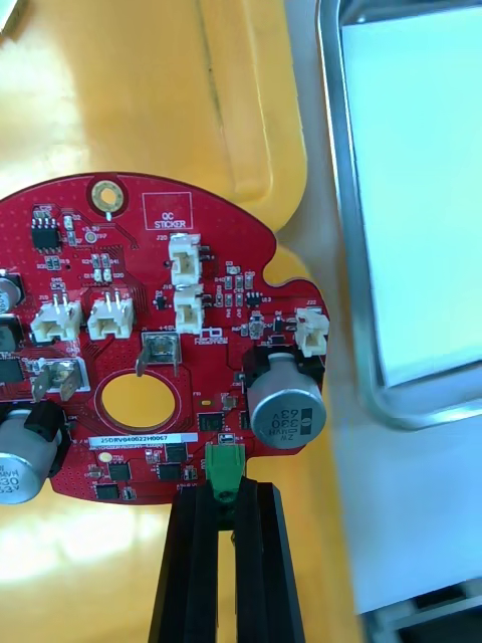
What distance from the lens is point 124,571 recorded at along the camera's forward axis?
262 mm

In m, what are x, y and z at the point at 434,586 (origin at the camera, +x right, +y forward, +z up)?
(0.160, 0.309, -0.217)

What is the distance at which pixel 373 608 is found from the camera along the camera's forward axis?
30.4 cm

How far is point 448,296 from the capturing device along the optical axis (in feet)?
0.834

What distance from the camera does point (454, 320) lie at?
25.9 cm

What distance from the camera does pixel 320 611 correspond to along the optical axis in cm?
28.2

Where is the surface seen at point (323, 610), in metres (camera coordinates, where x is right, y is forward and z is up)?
(0.067, 0.281, -0.215)

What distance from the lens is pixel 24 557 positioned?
0.816 ft

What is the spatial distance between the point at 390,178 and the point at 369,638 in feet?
1.123

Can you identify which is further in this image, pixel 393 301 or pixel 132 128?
pixel 393 301

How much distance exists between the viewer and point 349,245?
0.229 metres

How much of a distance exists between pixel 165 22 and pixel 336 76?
9.3cm

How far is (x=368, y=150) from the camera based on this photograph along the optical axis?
0.227 m

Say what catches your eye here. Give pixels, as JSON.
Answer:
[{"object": "round red circuit board", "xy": [152, 343]}]

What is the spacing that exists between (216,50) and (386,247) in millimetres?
146

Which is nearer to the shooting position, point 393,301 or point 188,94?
point 188,94

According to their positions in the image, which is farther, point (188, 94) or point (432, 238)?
point (432, 238)

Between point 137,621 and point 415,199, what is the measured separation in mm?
336
